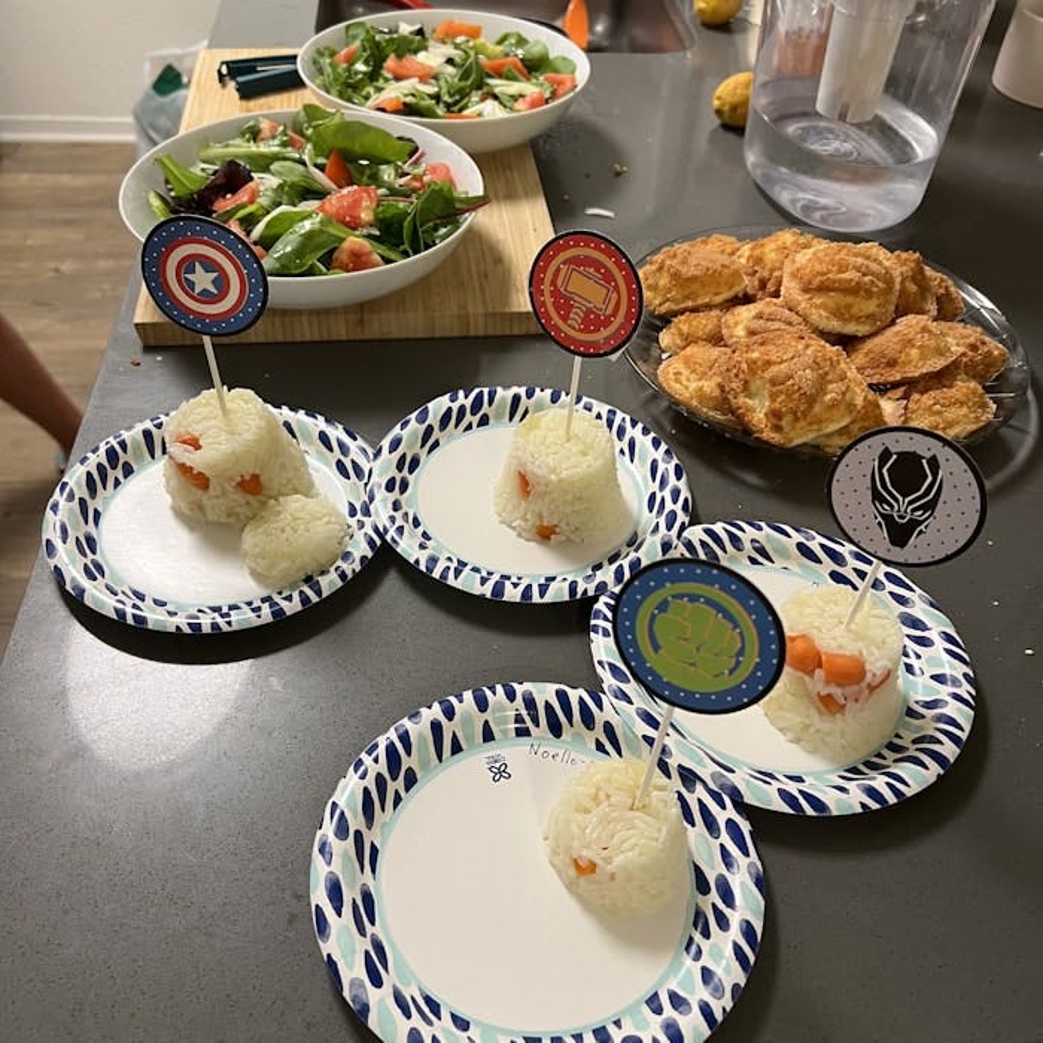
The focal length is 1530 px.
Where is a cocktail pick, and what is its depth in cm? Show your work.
Position in the image: (696, 641)
Endpoints: (678, 558), (711, 712)
Size in pixels = √((711 − 678)² + (712 − 558)²) = 157 px
Physical size ≈ 7.4 cm
Depth = focal length × physical size / size in pixels = 1530 × 7.4 / 157 = 72.1 cm
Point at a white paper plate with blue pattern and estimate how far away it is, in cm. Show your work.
Position in the image: (498, 897)
Endpoints: (319, 826), (753, 955)
Size in pixels = √((753 − 319)² + (955 − 826)²) = 453 px
Physical size ≈ 22.7 cm
Depth = focal length × physical size / size in pixels = 1530 × 22.7 / 453 = 76.7 cm
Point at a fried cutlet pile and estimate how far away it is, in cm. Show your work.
Position in the image: (817, 338)
Endpoints: (647, 306), (999, 371)
Size in pixels = √((999 − 647)² + (371 − 306)²) = 358 px
Physical size ≈ 23.6 cm
Depth = focal length × physical size / size in pixels = 1530 × 23.6 / 358 = 100.9 cm
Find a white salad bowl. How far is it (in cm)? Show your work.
Position in the image: (310, 285)
Endpoints: (122, 184), (465, 231)
Size in pixels = √((465 − 122)² + (231 − 184)²) = 346 px
Physical size ≈ 24.4 cm
Depth = focal length × physical size / size in pixels = 1530 × 24.4 / 346 = 107.9 cm
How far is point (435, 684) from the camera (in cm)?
86.3
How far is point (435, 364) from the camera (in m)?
1.065
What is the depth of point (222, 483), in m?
0.895
